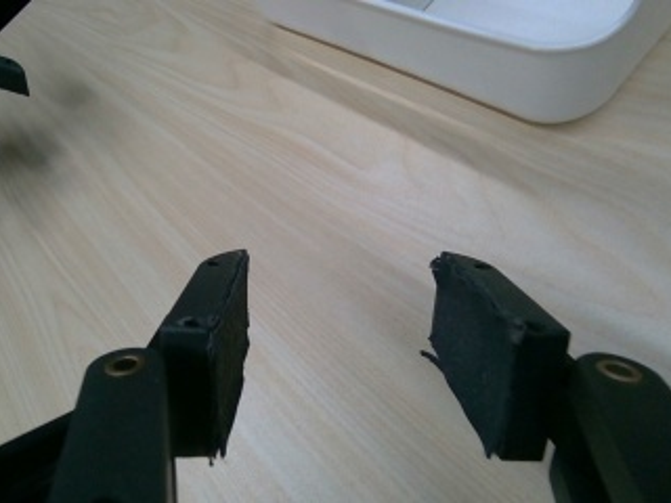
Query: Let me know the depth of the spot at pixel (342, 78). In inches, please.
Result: ~9.9 inches
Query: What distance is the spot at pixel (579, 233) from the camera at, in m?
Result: ~0.178 meters
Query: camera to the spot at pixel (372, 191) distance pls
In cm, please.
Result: ~21.5 centimeters
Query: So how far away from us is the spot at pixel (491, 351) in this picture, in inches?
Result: ~3.1 inches
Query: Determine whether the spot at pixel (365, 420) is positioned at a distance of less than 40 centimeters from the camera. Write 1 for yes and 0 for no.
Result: 1
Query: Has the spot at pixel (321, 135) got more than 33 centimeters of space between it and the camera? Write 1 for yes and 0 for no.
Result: 0
